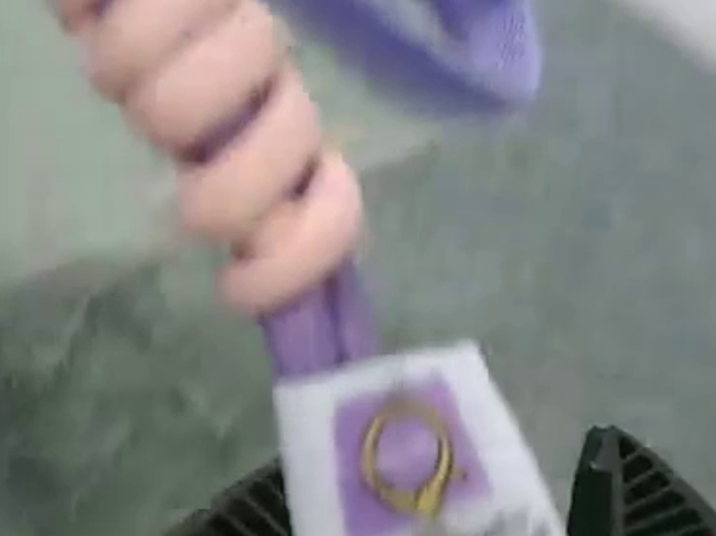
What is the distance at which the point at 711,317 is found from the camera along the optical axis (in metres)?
0.402

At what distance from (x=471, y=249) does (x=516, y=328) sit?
0.042 m

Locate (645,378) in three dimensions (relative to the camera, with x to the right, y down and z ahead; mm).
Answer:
(124, 48, 365)

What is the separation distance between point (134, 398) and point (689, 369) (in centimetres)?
23.7

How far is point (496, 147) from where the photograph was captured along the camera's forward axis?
0.427m

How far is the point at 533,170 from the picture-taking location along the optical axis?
425mm

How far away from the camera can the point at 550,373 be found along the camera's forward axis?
0.352 m

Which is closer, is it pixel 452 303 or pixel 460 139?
pixel 452 303

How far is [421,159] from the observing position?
405 mm

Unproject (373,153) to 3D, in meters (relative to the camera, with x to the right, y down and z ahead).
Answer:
(0.007, -0.052, 0.397)

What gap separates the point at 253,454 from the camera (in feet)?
0.964

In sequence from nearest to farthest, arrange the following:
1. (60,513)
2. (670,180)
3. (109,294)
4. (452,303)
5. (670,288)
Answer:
(60,513) < (109,294) < (452,303) < (670,288) < (670,180)

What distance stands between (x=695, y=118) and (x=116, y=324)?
35.6 centimetres

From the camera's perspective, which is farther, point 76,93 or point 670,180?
point 670,180

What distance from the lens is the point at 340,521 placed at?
0.323 feet

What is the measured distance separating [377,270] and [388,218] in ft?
0.099

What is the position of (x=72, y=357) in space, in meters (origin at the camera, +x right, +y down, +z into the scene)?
(-0.093, 0.030, 0.297)

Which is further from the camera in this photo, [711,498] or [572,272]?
[572,272]

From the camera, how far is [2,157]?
336mm

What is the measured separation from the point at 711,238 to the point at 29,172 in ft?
1.047

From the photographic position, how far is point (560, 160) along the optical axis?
0.436m

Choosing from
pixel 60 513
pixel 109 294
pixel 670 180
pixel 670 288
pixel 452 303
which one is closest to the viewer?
pixel 60 513

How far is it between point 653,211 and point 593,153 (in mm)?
44
